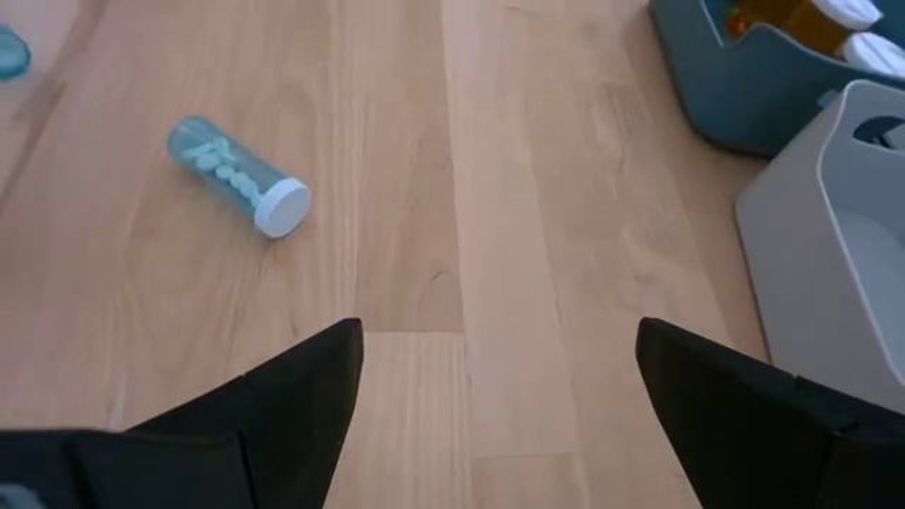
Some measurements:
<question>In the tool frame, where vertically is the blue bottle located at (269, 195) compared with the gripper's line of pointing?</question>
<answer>1.4 cm up</answer>
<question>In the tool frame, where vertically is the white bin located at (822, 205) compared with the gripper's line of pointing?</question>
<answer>0.4 cm up</answer>
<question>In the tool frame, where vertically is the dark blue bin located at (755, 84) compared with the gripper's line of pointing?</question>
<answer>5.7 cm up</answer>
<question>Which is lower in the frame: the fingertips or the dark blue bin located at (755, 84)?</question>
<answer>the fingertips</answer>
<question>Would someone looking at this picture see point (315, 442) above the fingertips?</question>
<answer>no</answer>
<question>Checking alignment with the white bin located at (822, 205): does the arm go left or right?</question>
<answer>right</answer>
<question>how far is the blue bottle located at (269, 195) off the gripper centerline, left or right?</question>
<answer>8.5 cm to the left</answer>
